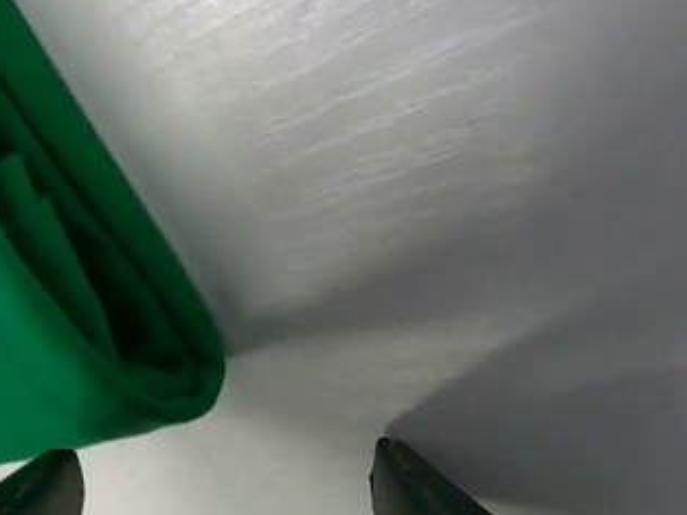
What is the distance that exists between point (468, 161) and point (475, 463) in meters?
0.05

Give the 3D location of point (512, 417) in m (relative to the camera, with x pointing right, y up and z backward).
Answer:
(0.025, -0.024, -0.131)

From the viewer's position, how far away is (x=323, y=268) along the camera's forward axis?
0.13 meters

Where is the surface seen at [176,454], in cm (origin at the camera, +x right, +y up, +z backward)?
(-3.5, -4.1, -17.7)

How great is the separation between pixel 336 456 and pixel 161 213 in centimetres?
5.3

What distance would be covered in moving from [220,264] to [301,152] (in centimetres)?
2.8

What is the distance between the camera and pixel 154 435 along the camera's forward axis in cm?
17.7

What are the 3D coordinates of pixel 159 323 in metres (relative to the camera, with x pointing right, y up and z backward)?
(-0.031, -0.011, -0.144)

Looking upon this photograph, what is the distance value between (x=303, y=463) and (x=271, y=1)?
84 mm

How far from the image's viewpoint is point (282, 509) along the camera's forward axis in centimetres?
17.0

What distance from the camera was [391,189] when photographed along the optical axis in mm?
120

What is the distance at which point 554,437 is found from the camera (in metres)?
0.13

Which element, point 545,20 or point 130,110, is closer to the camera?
point 545,20

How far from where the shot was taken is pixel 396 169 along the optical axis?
0.12 m

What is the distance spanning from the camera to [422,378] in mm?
135

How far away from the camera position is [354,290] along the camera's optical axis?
0.13m

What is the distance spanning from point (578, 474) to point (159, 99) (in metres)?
0.08

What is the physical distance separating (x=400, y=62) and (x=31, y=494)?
74 millimetres

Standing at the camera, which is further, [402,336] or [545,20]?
[402,336]

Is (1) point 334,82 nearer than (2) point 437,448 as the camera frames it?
Yes

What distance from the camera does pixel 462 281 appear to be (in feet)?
0.40
